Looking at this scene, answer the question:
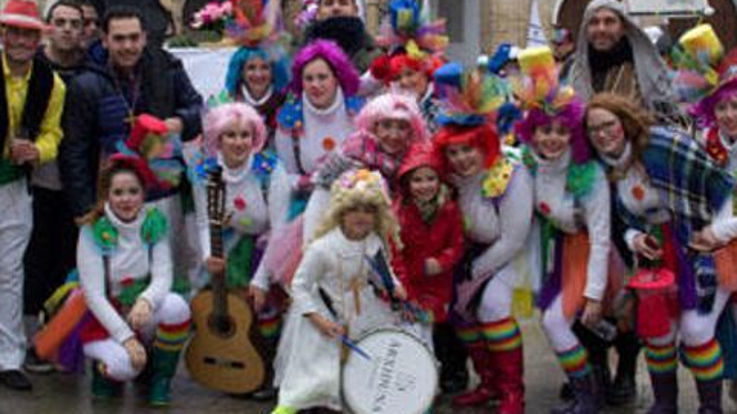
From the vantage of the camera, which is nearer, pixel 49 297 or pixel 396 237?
pixel 396 237

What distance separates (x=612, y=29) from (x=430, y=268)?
1.50 m

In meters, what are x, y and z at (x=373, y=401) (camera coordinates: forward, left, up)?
(5.59, -0.02, -0.76)

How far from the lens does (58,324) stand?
6304 millimetres

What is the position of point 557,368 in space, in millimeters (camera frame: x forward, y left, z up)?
(7078, -932, -800)

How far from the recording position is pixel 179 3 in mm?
22795

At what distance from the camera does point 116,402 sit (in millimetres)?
6288

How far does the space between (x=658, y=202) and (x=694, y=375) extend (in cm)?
71

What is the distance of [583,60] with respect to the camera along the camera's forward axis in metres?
6.61

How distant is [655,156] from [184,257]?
228cm

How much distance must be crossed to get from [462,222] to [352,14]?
176cm

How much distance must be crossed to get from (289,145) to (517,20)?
17464 mm

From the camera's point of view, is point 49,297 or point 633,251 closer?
point 633,251

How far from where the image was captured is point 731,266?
18.4ft

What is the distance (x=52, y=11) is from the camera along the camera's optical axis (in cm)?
682

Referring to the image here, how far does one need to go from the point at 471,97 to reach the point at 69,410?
7.21 feet

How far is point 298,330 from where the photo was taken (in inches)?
230

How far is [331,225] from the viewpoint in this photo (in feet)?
18.8

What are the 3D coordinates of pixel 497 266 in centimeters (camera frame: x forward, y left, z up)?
(599, -54, -25)

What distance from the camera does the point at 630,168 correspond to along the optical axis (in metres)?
5.83
